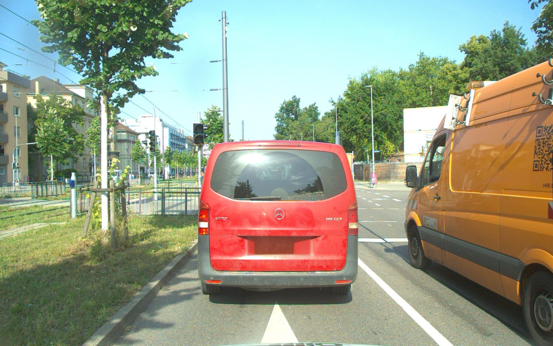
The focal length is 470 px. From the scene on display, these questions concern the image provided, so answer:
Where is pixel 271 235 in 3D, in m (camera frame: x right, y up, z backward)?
(-0.11, -0.67, -4.95)

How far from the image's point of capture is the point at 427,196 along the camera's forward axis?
7.19 m

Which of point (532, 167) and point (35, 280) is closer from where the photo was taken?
point (532, 167)

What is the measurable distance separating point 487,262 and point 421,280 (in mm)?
1648

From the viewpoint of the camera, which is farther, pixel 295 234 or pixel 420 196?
pixel 420 196

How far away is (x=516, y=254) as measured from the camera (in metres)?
4.60

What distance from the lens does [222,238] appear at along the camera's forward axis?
4.95m

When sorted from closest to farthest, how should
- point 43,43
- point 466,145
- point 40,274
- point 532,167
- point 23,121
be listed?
point 532,167 → point 466,145 → point 40,274 → point 43,43 → point 23,121

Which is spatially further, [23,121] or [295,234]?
[23,121]

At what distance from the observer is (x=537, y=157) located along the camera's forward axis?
435 cm

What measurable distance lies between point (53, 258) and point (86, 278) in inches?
75.4

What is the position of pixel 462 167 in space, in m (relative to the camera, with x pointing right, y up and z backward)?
(2.32, 0.04, -5.94)

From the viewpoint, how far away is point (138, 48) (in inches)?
315

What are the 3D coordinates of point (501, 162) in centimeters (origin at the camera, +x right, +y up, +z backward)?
(236, 8, -498)

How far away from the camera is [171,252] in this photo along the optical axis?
7.92 metres

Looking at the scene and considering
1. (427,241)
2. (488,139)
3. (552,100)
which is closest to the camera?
(552,100)

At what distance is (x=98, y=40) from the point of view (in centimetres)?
761

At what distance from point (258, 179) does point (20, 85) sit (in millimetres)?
73542

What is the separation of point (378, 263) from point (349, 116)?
2633 inches

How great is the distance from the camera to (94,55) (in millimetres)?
8297

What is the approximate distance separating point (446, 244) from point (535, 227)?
220cm

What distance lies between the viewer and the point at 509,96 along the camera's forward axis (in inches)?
196

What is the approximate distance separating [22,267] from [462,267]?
6.34 meters
